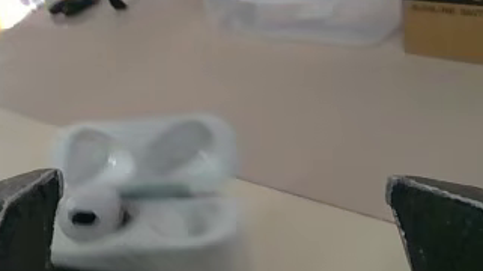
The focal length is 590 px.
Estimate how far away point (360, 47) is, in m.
0.487
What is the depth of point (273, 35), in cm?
53.2
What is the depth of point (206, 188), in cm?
16.3
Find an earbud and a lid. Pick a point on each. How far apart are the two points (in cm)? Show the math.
Earbud: at (89, 211), depth ≈ 15.7 cm
Lid: at (185, 154), depth ≈ 16.7 cm
Gap across the image ≈ 3.0 cm
Depth gap = 16.7 - 15.7 = 1.0 cm
Distance = √(gap across the image² + depth gap²) = √(3.0² + 1.0²) = 3.2 cm
